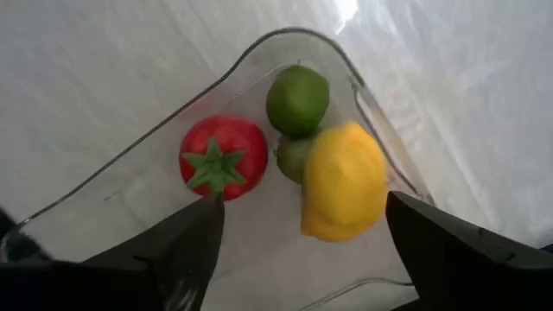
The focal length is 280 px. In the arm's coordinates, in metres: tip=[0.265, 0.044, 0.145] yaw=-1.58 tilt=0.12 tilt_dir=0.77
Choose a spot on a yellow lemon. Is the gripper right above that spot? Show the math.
Yellow lemon: pixel (343, 180)
Spot straight below the gripper: (307, 150)
Gap right in the picture ≈ 0.023 m
Gap up in the picture ≈ -0.015 m
Picture right, in the arm's axes = (cos(yaw), sin(yaw)) = (cos(-1.58), sin(-1.58)) = (-0.009, -1.000)
Picture up, in the arm's axes = (-sin(yaw), cos(yaw)) = (1.000, -0.009)
Move = gap right × picture right + gap up × picture up = 0.023 × (-0.009, -1.000) + (-0.015) × (1.000, -0.009) = (-0.015, -0.023) m
Target = tip + move = (0.265, 0.044) + (-0.015, -0.023) = (0.250, 0.021) m
Length of the move = √((-0.015)² + (-0.023)²) = 0.027 m
Lined up (within 0.02 m)? 0.027 ≥ 0.02, so no
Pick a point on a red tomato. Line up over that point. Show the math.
Red tomato: pixel (223, 155)
Spot straight below the gripper: (307, 150)
Gap right in the picture ≈ -0.056 m
Gap up in the picture ≈ -0.003 m
Picture right, in the arm's axes = (cos(yaw), sin(yaw)) = (cos(-1.58), sin(-1.58)) = (-0.009, -1.000)
Picture up, in the arm's axes = (-sin(yaw), cos(yaw)) = (1.000, -0.009)
Move = gap right × picture right + gap up × picture up = -0.056 × (-0.009, -1.000) + (-0.003) × (1.000, -0.009) = (-0.002, 0.056) m
Target = tip + move = (0.265, 0.044) + (-0.002, 0.056) = (0.263, 0.100) m
Length of the move = √((-0.002)² + 0.056²) = 0.056 m
Lined up already (within 0.02 m)? 0.056 ≥ 0.02, so no
